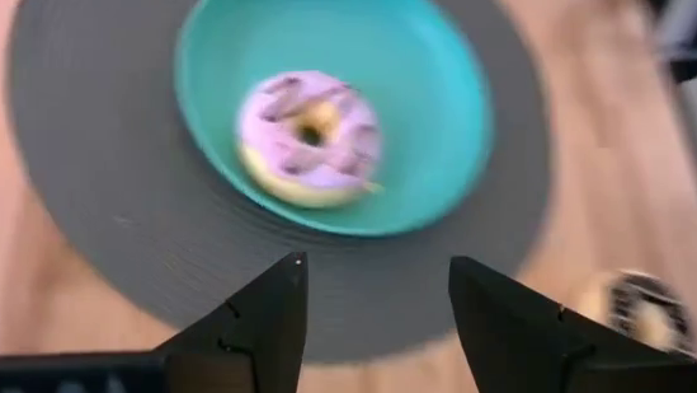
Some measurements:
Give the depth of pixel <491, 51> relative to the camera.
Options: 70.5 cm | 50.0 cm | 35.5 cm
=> 35.5 cm
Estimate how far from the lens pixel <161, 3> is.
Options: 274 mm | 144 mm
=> 274 mm
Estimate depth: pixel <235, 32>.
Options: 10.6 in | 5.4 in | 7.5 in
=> 10.6 in
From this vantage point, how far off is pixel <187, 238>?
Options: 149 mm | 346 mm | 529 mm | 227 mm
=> 227 mm
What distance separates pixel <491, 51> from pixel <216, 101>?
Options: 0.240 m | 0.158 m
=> 0.240 m
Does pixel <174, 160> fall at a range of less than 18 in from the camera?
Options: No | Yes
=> Yes
